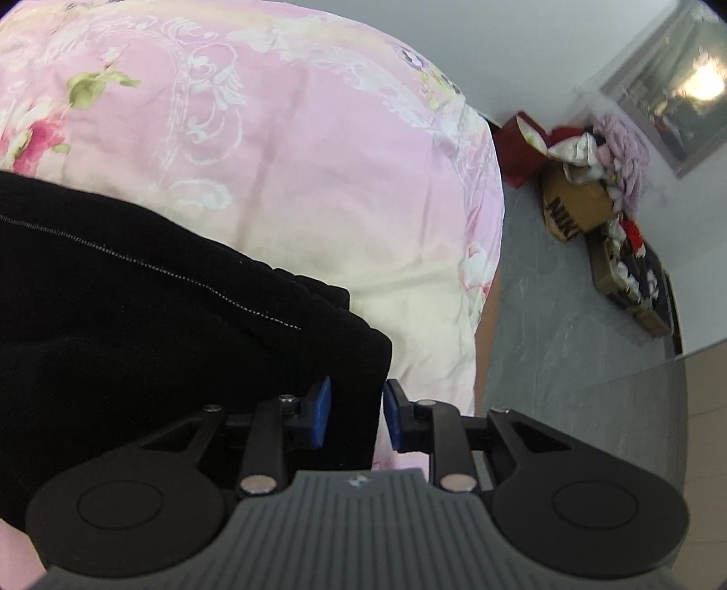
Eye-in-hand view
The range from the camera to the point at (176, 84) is 9.8 in.
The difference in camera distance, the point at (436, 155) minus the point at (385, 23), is -28.3 in.
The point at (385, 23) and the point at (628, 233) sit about 63.7 in from each other.
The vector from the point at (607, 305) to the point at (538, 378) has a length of 31.3 in.
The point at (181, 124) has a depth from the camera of 9.4 in.
